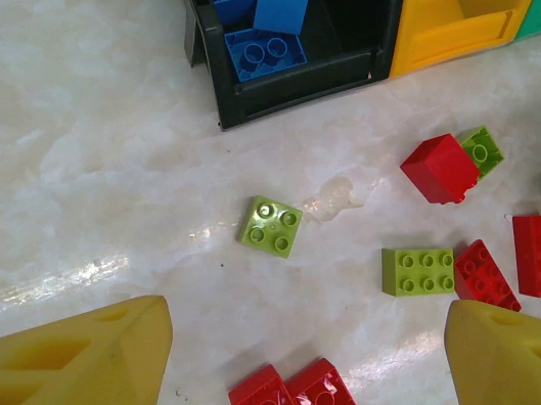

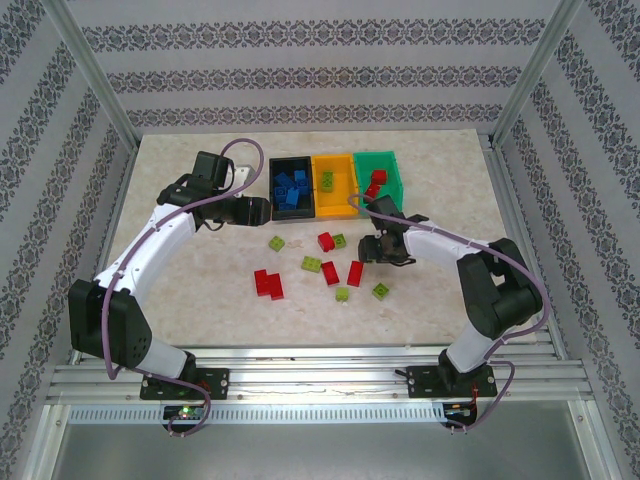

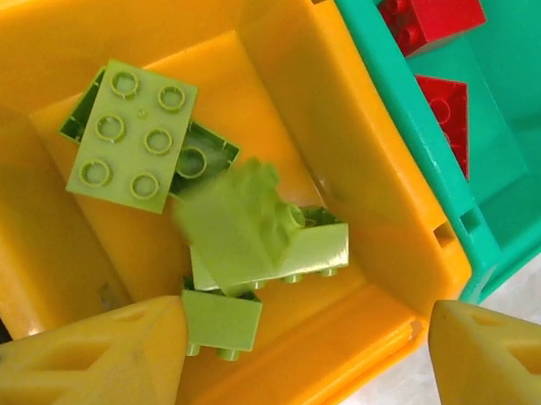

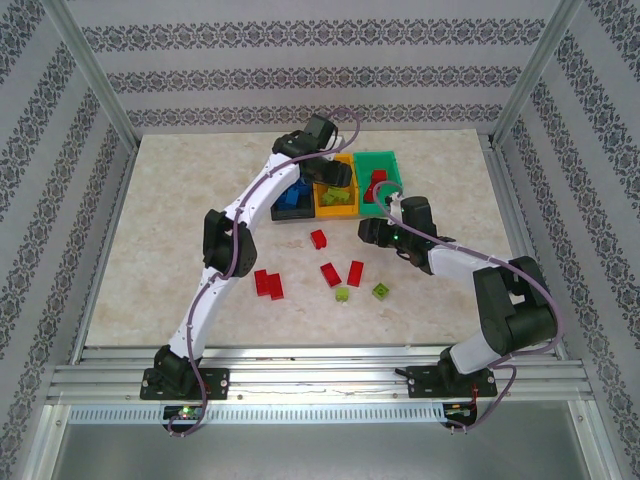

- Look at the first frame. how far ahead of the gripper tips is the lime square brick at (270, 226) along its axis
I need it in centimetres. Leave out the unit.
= 14.1
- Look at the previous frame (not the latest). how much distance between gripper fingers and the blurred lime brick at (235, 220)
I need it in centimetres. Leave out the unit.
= 7.0
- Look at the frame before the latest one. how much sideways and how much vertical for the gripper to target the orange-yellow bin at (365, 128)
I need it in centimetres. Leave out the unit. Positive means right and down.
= +1.8, -2.8
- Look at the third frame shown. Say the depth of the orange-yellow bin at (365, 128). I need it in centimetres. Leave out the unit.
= 12.9
